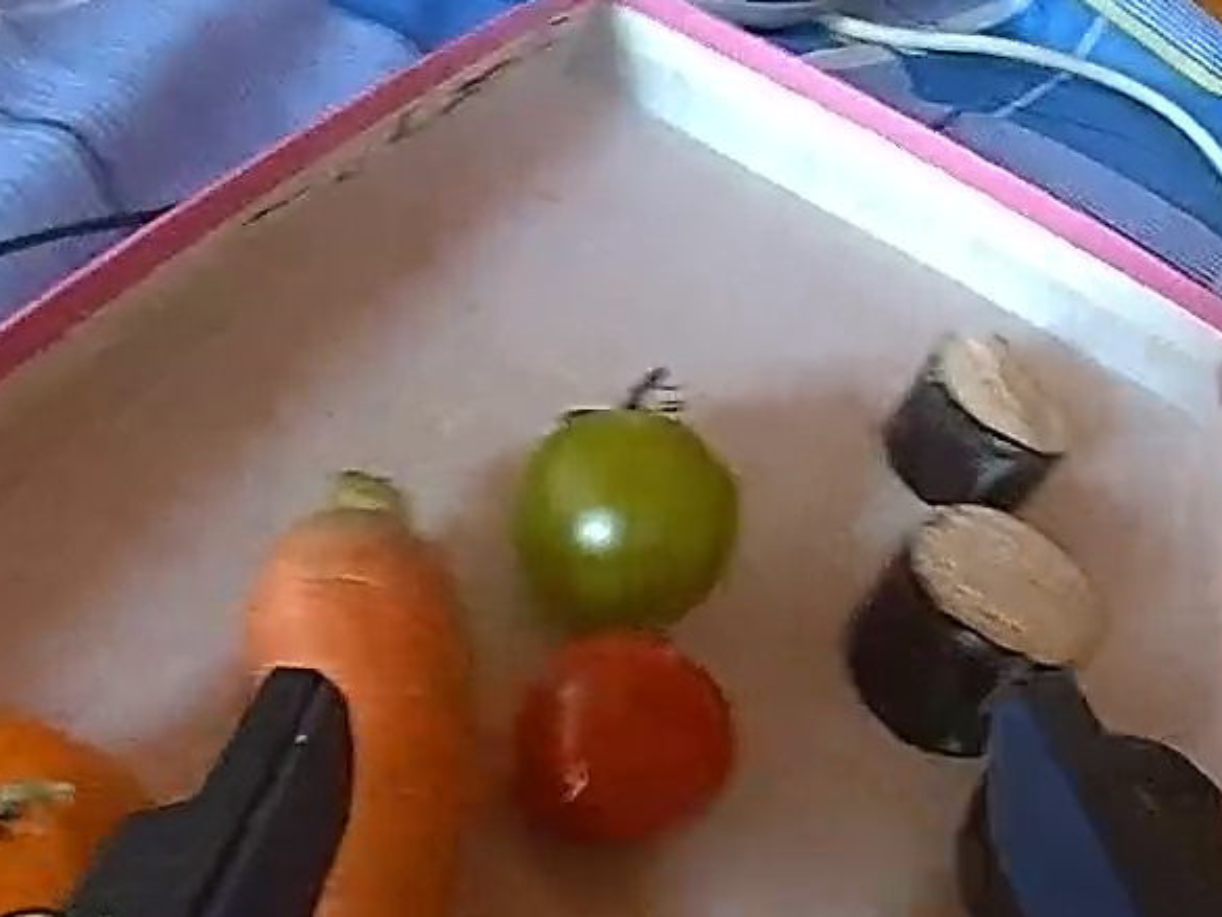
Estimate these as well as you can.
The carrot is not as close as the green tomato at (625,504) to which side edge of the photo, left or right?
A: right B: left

A: right

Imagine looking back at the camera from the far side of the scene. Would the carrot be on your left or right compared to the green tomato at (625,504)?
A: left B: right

B: right

